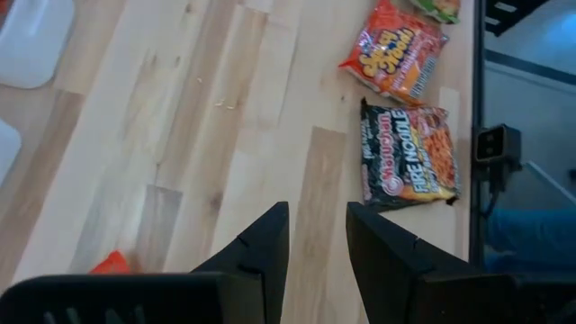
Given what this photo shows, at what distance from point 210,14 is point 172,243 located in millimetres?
294

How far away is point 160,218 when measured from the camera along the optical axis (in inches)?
12.48

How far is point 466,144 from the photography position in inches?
16.36

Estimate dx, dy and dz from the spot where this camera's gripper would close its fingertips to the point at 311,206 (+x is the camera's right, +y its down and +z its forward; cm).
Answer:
(1.5, 3.0, 24.3)

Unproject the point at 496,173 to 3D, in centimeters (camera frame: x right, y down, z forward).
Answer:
(26.7, 1.0, 37.5)

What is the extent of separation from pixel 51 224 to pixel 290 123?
28.0 cm

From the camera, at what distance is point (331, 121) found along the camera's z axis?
0.384m

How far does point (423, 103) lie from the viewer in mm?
379

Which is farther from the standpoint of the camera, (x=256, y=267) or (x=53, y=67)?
(x=53, y=67)

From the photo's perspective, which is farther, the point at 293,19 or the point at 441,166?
the point at 293,19

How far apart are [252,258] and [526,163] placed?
182.1 centimetres

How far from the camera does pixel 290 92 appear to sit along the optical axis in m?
0.381

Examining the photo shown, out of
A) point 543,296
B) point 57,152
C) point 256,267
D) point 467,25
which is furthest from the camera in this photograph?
point 467,25

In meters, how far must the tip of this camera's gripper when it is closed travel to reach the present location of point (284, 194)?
0.241

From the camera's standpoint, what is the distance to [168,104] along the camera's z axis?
347 millimetres

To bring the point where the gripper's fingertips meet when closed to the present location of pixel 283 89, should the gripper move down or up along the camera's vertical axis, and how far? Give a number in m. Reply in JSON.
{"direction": "up", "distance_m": 0.118}

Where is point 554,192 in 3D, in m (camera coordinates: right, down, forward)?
(1.215, 0.123, 1.325)

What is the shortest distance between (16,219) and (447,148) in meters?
0.481

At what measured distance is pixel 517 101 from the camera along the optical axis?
1.547m

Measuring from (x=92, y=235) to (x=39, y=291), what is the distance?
0.323 metres

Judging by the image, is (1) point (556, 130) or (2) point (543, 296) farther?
(1) point (556, 130)

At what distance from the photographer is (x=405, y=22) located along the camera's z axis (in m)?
0.396

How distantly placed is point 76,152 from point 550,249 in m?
1.057

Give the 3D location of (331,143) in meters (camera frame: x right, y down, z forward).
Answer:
(0.053, -0.028, 0.376)

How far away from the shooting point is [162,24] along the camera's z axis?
1.208 feet

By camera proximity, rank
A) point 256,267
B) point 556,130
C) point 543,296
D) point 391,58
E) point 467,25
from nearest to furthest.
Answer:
point 543,296 → point 256,267 → point 391,58 → point 467,25 → point 556,130

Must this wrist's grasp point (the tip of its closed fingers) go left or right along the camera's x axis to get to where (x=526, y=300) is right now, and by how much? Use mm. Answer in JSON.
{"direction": "right", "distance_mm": 19}
